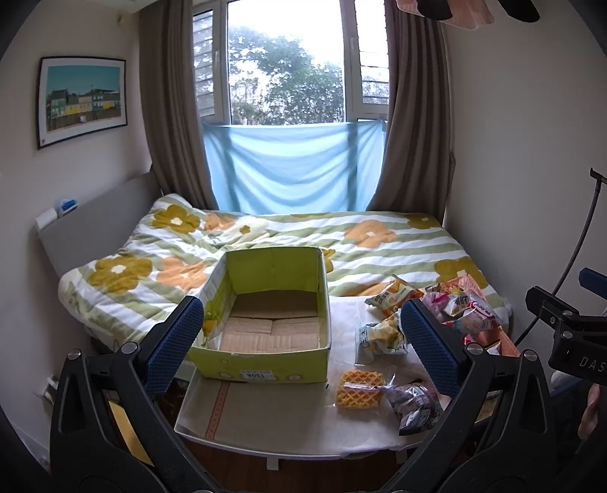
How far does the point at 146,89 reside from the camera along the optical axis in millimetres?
1196

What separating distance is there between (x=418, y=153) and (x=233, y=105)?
4.510 feet

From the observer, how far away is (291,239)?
134.9cm

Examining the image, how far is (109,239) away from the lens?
1.02m

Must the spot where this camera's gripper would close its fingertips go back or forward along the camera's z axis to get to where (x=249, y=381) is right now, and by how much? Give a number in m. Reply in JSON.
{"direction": "forward", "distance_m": 0.270}

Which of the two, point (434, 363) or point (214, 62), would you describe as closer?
point (434, 363)

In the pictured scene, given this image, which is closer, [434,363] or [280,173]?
[434,363]

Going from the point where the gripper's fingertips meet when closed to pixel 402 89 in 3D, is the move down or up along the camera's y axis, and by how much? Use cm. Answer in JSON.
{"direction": "up", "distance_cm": 95.6}

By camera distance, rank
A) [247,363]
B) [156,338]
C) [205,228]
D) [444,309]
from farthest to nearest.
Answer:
[205,228], [444,309], [247,363], [156,338]

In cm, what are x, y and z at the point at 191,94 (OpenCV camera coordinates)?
(-77.9, -97.0, 126.5)

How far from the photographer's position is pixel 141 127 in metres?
1.35

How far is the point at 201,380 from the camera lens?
39.1cm

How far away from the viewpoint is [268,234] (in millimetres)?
1416

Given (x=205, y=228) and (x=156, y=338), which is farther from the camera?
(x=205, y=228)

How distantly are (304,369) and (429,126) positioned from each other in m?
1.59

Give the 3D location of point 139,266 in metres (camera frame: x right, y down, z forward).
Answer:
(-0.844, 0.166, 0.973)

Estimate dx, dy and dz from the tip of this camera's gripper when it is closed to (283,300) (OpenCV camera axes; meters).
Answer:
(-0.057, 0.149, 0.502)

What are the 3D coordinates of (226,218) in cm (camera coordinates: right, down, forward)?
(-54.8, -11.5, 159.0)

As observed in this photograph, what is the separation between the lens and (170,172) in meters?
1.48

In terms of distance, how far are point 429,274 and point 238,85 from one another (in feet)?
5.74

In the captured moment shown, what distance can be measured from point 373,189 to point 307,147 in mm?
588

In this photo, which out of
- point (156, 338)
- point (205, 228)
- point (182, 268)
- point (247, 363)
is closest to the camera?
point (156, 338)

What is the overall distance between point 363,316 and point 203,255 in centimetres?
96.0

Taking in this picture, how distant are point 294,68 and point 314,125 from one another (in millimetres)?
468

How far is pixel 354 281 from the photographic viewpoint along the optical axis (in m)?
1.00

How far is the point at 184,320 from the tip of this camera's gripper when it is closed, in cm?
6.7

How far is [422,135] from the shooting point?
133.5cm
